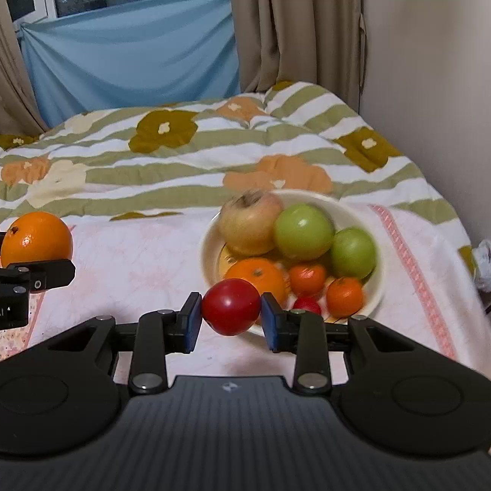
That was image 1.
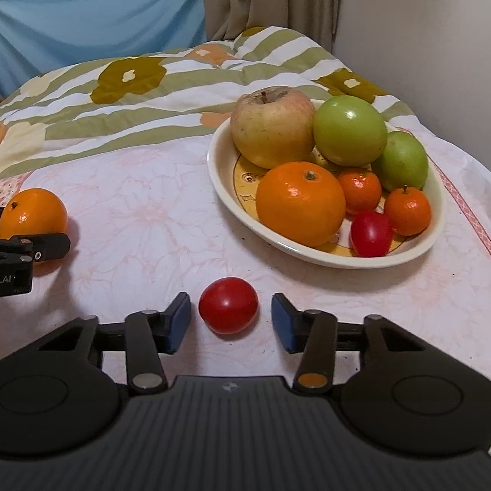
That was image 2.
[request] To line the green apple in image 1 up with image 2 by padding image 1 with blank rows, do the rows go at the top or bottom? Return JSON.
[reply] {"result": "bottom"}
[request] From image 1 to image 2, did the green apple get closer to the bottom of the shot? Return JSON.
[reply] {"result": "no"}
